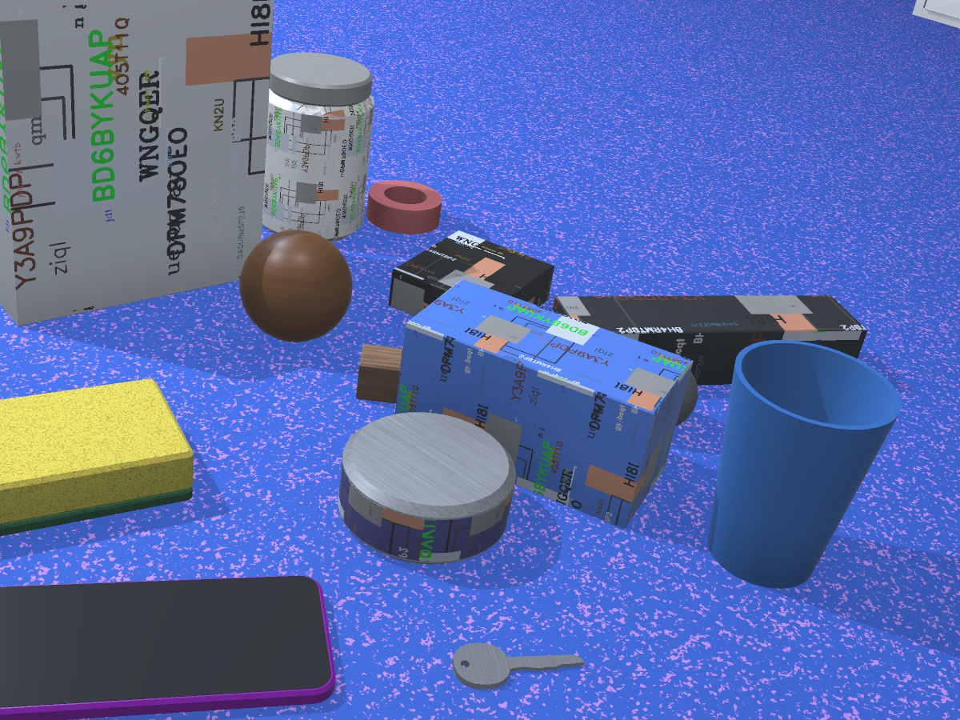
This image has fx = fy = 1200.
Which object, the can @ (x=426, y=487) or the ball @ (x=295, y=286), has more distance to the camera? The ball, I'd say.
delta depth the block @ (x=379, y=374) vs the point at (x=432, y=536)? Close to 11.7 centimetres.
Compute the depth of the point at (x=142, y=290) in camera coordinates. The camera is 73.5 centimetres from the point at (x=142, y=290).
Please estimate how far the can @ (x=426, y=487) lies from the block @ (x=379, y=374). 12.6 centimetres
